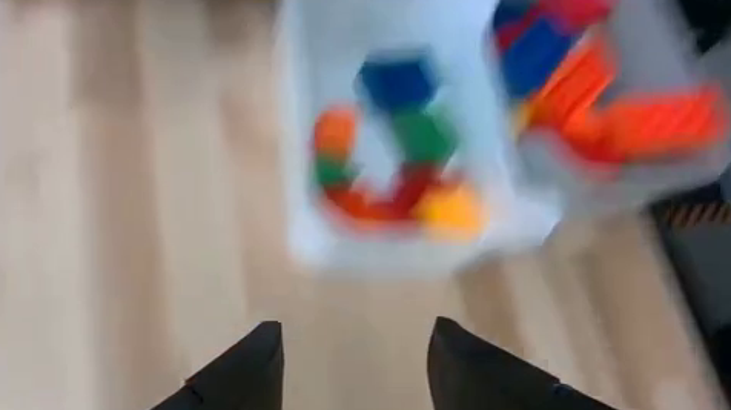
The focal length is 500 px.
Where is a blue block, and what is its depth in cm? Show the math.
Position in the image: (396, 79)
Endpoints: (363, 87), (435, 82)
Size in pixels = √((435 - 363)² + (87 - 82)²) = 72 px
True size ≈ 5.1 cm
Depth = focal length · true size / size in pixels = 500 · 5.1 / 72 = 35.4 cm
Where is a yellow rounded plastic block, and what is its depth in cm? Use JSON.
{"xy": [450, 214], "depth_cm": 31.7}
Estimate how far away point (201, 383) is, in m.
0.076
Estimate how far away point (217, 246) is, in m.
0.293
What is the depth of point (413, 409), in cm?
29.1
